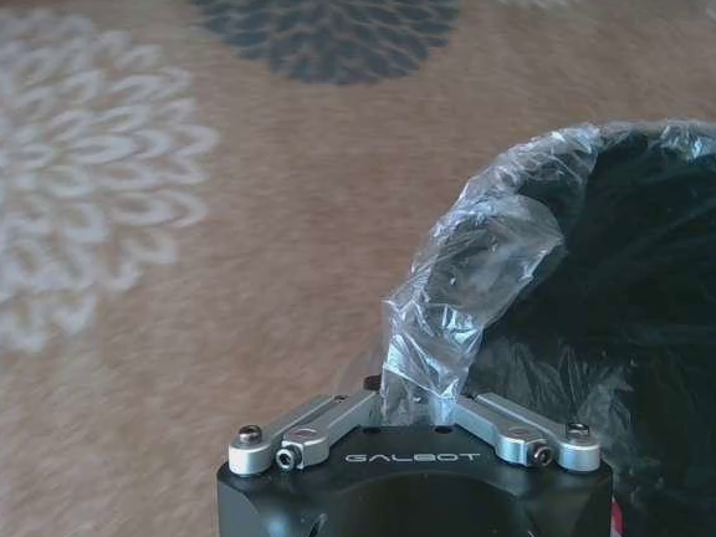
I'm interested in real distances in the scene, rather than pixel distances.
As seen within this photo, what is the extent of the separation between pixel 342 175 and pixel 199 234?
169 millimetres

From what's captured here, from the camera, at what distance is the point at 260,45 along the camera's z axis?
2.066 ft

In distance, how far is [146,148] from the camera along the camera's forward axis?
21.45 inches

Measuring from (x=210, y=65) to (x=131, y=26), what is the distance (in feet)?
0.380

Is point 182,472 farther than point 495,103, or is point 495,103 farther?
point 495,103

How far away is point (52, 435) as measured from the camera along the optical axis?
0.414 metres

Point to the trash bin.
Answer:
(668, 338)

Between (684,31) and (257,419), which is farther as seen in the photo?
(684,31)

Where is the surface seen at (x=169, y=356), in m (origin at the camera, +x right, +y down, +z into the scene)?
(-0.172, 0.081, 0.453)

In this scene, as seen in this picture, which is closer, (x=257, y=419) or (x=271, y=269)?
(x=257, y=419)

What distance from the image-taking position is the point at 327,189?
1.804 feet

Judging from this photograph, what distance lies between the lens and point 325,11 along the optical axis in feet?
2.200

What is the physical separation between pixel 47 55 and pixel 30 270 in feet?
0.923

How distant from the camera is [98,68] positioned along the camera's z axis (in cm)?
58.3

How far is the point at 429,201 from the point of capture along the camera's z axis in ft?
1.830

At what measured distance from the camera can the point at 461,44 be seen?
0.675 m

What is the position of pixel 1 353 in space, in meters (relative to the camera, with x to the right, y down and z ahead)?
(-0.314, 0.075, 0.436)

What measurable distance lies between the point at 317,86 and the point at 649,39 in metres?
0.522
